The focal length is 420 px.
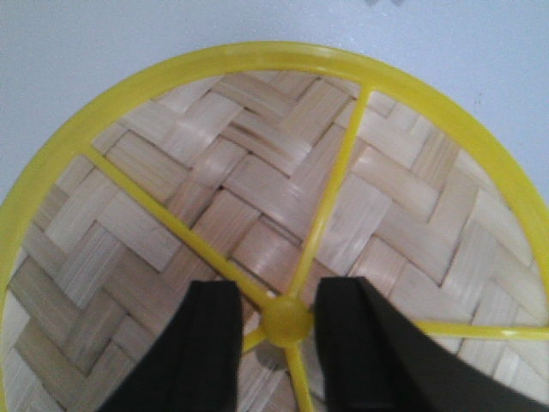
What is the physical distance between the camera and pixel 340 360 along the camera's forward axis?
8.5 cm

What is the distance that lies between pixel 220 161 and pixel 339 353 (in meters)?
0.086

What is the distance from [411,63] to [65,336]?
0.289 metres

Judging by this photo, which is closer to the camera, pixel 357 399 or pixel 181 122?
pixel 357 399

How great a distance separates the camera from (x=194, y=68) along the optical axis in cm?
17.0

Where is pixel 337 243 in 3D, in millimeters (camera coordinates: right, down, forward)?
(22, 16, 143)

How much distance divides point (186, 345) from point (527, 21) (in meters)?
0.360

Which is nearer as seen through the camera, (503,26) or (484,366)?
(484,366)

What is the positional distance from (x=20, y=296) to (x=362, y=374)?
0.396ft

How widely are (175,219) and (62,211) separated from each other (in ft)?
0.140

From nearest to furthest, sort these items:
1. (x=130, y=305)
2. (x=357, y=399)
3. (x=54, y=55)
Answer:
(x=357, y=399)
(x=130, y=305)
(x=54, y=55)

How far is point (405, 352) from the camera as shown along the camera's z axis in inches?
3.12

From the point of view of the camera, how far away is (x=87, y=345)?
137 mm

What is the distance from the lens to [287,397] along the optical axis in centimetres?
12.7

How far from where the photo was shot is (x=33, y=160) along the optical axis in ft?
0.513

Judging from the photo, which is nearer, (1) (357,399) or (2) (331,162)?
(1) (357,399)

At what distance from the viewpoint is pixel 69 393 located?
0.439 ft

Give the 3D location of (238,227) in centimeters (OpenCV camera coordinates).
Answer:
(-1.1, 1.1, 14.4)

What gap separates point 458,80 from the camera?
1.040 ft

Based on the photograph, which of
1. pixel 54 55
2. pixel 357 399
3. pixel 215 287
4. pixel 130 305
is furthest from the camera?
pixel 54 55

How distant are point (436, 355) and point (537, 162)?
0.925ft

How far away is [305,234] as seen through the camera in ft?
0.468

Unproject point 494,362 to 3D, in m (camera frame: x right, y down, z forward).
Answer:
(0.074, 0.055, 0.141)
